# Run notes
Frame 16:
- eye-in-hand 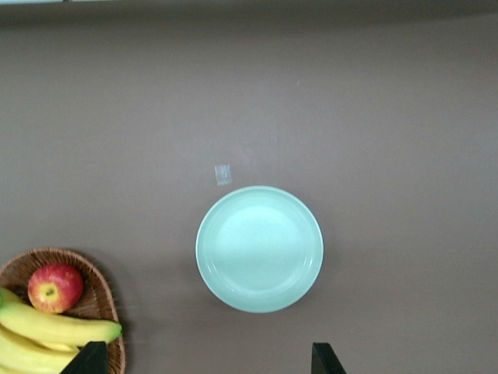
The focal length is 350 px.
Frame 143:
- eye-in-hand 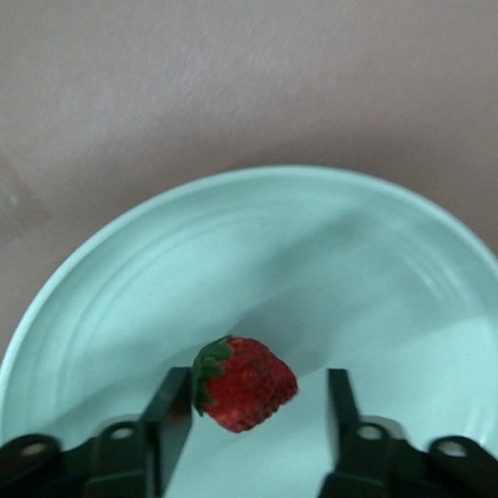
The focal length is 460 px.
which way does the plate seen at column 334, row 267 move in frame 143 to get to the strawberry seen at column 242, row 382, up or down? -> down
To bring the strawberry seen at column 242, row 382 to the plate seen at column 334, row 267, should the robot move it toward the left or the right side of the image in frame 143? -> right
